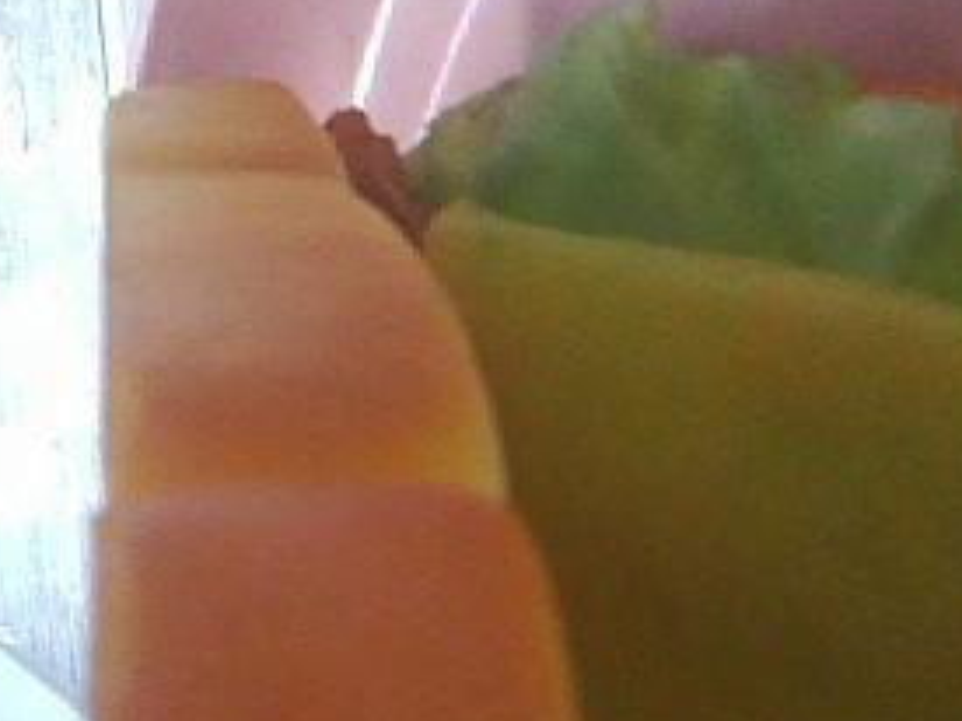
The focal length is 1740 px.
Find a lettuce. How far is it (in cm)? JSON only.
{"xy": [648, 141], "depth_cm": 13.2}
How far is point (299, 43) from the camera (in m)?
0.197
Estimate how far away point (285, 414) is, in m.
0.081
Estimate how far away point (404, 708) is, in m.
0.068
